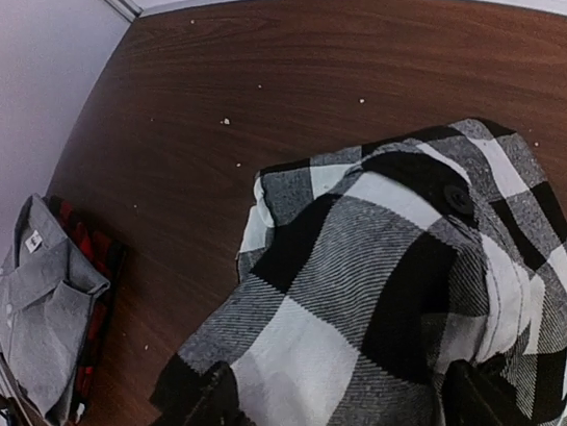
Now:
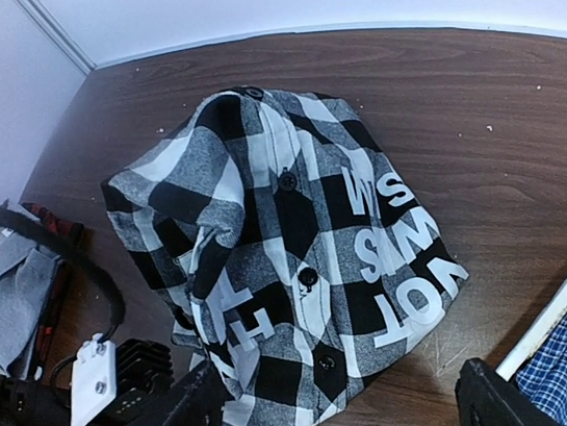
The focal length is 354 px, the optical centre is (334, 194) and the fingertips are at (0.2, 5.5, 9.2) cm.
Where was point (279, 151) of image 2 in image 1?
[499, 335]
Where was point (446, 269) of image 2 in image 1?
out of view
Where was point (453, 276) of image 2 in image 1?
out of view
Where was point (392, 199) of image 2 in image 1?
out of view
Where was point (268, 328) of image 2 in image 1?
out of view
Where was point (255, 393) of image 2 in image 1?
out of view
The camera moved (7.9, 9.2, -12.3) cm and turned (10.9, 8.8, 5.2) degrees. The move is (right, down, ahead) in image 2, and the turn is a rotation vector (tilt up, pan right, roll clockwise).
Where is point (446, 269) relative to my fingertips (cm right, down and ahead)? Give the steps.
In image 1: out of view, so can't triangulate
Depth by eye ≈ 25.2 cm
Right of the camera ≈ 8.4 cm
Down from the camera ≈ 5.6 cm
Offset = (right, down, depth) − fingertips = (8.4, 5.6, 25.2) − (0.2, 5.5, 9.2) = (8.2, 0.1, 16.0) cm
If I closed now, would that point be between the fingertips? no
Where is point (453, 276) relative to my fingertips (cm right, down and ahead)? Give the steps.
In image 1: out of view, so can't triangulate
Depth by eye ≈ 25.1 cm
Right of the camera ≈ 8.9 cm
Down from the camera ≈ 6.1 cm
Offset = (right, down, depth) − fingertips = (8.9, 6.1, 25.1) − (0.2, 5.5, 9.2) = (8.7, 0.6, 15.9) cm
If I closed now, would that point be between the fingertips? no
